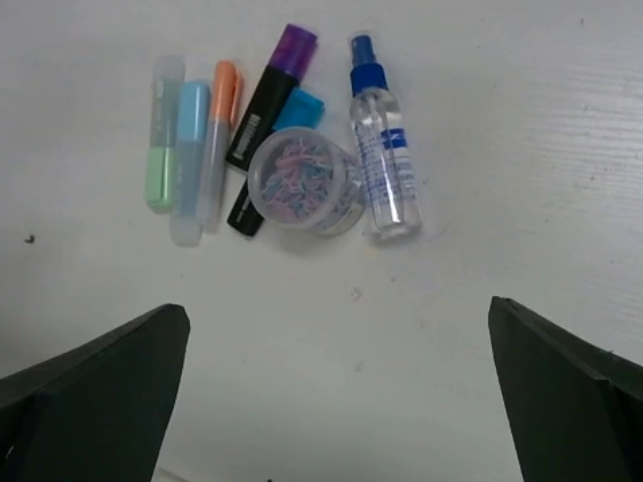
What would you say the width of the bottle at pixel <375, 115> is, in mm? Answer in a sentence.
In reality, the bottle at pixel <375, 115> is 29 mm wide.

What is the true 3D distance from the purple marker at pixel <294, 50> to the bottle at pixel <375, 115>, in mm? Answer in a sentence.
The purple marker at pixel <294, 50> and the bottle at pixel <375, 115> are 79 mm apart.

Length of the bottle at pixel <375, 115>, in mm? Answer in a sentence.
Taking its longest dimension, the bottle at pixel <375, 115> measures about 133 mm.

